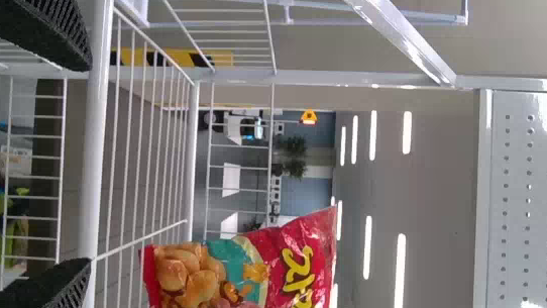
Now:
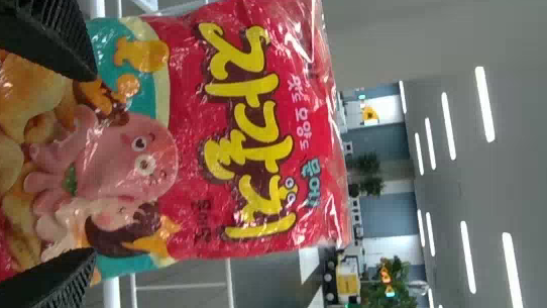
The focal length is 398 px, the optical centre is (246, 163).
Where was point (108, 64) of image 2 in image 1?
[239, 278]
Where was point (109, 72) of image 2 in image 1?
[239, 280]
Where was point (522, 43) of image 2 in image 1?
[445, 105]
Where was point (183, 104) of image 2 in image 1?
[272, 298]
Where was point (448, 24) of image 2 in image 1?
[394, 86]
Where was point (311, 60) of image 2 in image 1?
[330, 258]
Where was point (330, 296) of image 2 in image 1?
hidden
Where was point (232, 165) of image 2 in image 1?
out of view
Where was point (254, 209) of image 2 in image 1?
out of view
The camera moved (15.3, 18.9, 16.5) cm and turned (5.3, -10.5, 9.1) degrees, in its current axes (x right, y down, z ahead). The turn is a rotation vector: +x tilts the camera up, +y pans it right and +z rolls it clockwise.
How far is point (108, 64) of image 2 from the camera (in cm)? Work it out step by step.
Same point in image 1: (239, 278)
Lens distortion: small
Corrected for the turn = (239, 278) rotated by (-5.3, 10.5, -9.1) degrees = (336, 315)
Shift in y = 315 - 64 = 251 px
Pixels from centre = 315 - 163 = 152 px
Depth = (focal length * move down - pixels from centre * move ahead) / shift = (398 * 18.9 - 152 * 16.5) / 251 = (7522.2 - 2508) / 251 = 5014.2 / 251 = 20.0 cm
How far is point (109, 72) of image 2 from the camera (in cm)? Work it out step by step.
Same point in image 1: (239, 280)
Lens distortion: small
Corrected for the turn = (239, 280) rotated by (-5.3, 10.5, -9.1) degrees = (336, 317)
Shift in y = 317 - 72 = 245 px
Pixels from centre = 317 - 163 = 154 px
Depth = (focal length * move down - pixels from centre * move ahead) / shift = (398 * 18.9 - 154 * 16.5) / 245 = (7522.2 - 2541) / 245 = 4981.2 / 245 = 20.3 cm
